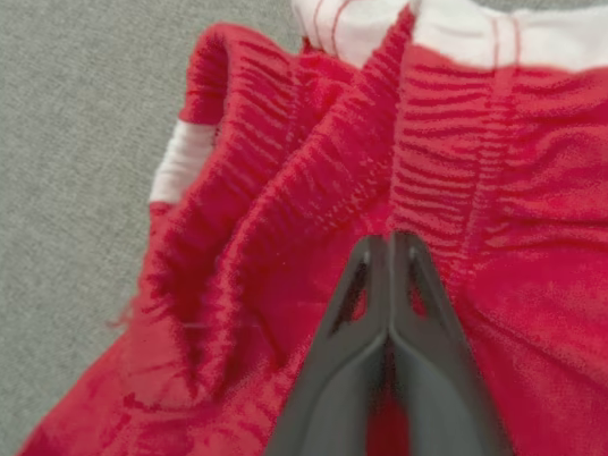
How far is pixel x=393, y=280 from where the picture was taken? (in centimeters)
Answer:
Around 9.0 centimetres.
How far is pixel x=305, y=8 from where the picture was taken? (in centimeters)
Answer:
Around 12.8 centimetres.
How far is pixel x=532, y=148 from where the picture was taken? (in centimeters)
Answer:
Around 9.6 centimetres.
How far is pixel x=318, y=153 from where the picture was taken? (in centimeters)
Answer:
Around 10.7 centimetres.
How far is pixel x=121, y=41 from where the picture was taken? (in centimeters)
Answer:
Around 19.7 centimetres.
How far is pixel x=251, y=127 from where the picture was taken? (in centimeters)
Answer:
Around 11.1 centimetres.
